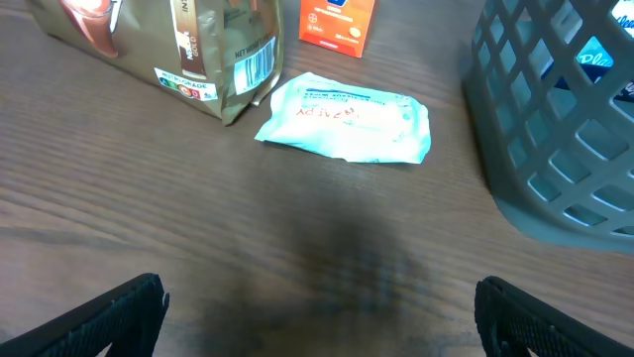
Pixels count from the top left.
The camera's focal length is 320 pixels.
To centre the Nescafe Gold coffee bag @ (199,46) by extending the frame, which side should I extend, right or left?
Options: left | right
-> left
Is a left pan the correct fix for the Nescafe Gold coffee bag @ (199,46) being off-centre?
Options: yes | no
-> yes
